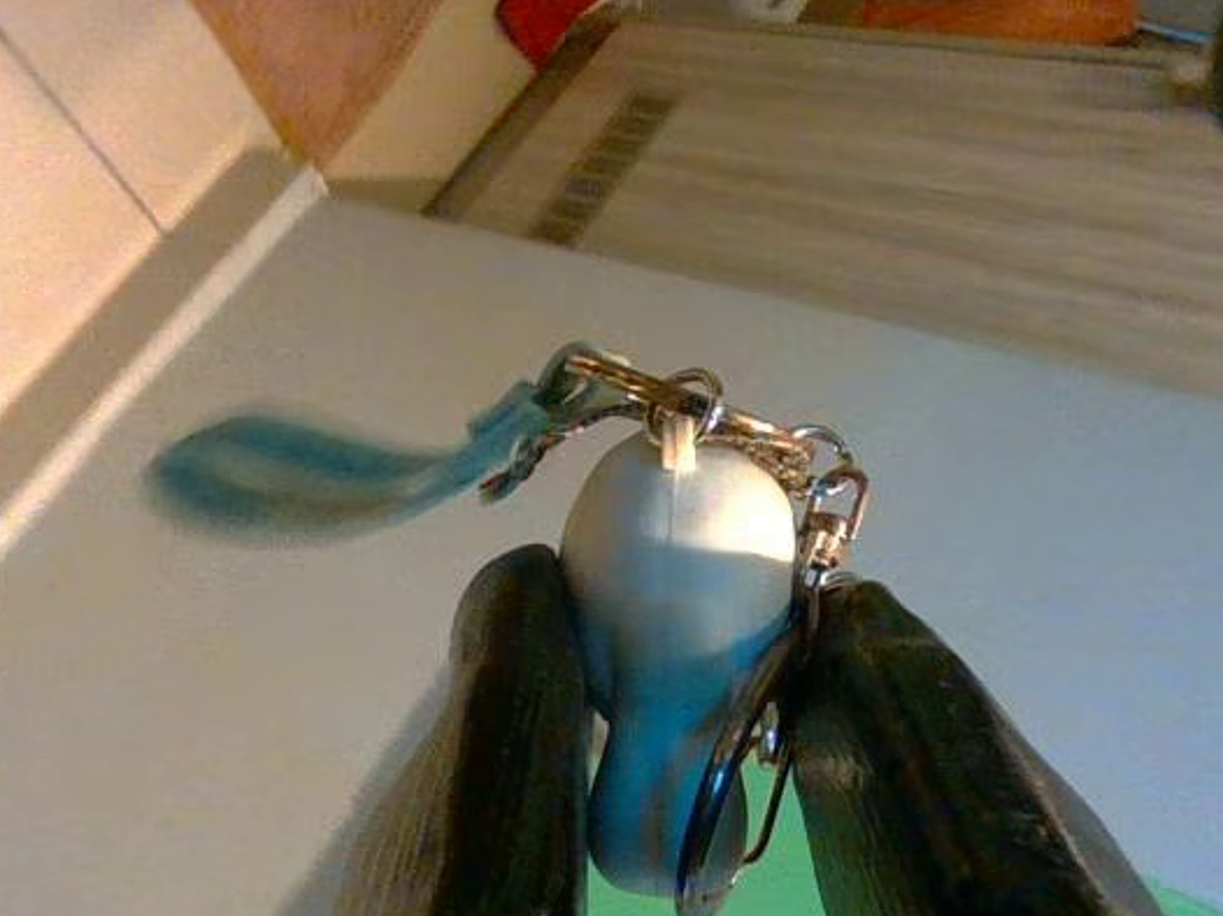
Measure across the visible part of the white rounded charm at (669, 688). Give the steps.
Real size ≈ 4.0 cm
Endpoints: (657, 894), (683, 467)
Apparent size = √((683 − 657)² + (894 − 467)²) = 428 px
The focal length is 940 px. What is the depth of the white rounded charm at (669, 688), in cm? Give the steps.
Distance = focal length × real size / apparent size = 940 × 4.0 / 428 = 8.8 cm
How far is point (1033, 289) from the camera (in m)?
0.782
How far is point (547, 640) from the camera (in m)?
0.080
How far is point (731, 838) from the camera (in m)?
0.086
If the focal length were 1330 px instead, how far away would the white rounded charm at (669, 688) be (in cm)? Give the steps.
Distance = focal length × real size / apparent size = 1330 × 4.0 / 428 = 12.4 cm
